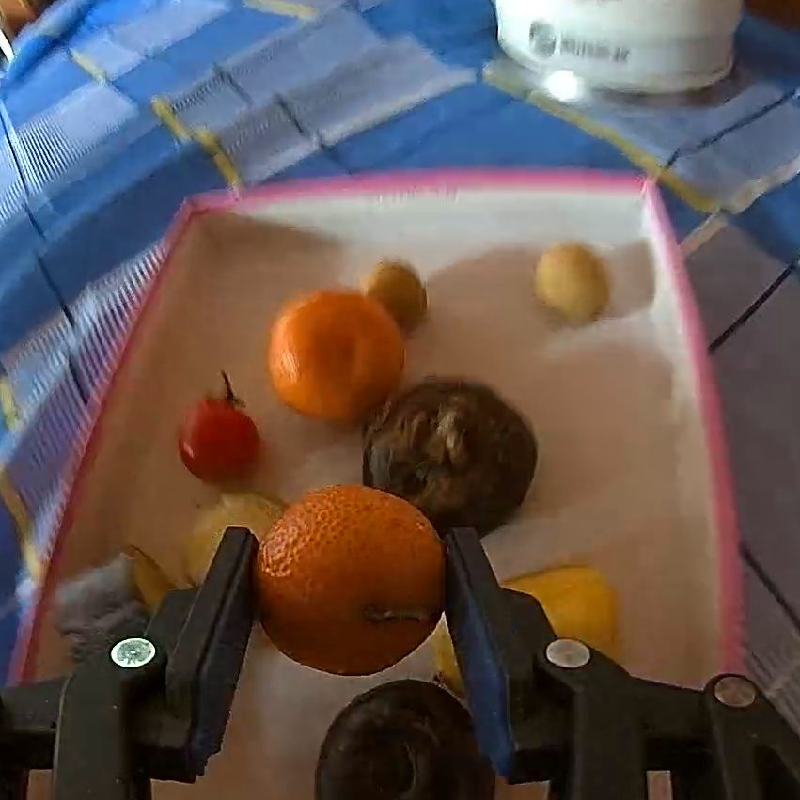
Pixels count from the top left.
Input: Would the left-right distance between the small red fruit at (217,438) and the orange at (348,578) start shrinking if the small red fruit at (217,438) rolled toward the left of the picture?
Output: no
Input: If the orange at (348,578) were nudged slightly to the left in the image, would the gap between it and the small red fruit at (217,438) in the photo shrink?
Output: yes
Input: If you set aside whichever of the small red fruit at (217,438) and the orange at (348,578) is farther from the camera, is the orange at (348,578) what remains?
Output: yes
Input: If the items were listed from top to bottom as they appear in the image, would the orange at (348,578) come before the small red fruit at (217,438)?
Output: no
